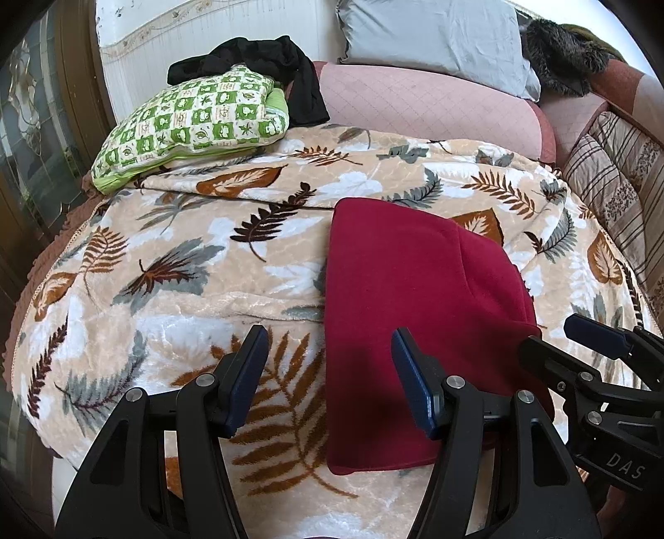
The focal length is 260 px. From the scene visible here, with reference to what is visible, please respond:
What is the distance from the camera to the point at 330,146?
1.741 feet

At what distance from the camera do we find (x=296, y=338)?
0.226m

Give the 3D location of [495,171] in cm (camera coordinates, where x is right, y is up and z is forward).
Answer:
(35.7, 21.3, 42.8)

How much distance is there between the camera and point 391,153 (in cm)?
50.9

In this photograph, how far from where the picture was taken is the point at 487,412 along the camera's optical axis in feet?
0.202

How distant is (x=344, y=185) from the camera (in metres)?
0.412

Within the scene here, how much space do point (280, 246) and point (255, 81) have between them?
0.430 metres

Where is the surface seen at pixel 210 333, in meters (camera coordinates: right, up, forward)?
(-0.115, -0.060, 0.226)

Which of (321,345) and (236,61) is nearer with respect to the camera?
(321,345)

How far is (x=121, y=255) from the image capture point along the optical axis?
12.10 inches

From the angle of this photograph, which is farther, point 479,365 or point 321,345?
point 321,345

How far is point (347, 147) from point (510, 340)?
512 millimetres

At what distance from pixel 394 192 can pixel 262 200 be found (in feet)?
0.697

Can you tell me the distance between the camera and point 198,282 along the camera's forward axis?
266mm

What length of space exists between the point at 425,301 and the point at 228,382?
17.0 centimetres

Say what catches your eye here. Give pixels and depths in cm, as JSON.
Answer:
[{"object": "leaf-print blanket", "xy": [186, 290], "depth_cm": 25.5}, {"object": "green checked pillow", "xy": [195, 124], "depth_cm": 39.9}]

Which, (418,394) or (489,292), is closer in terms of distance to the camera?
(418,394)

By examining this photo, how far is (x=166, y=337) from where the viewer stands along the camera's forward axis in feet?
0.702
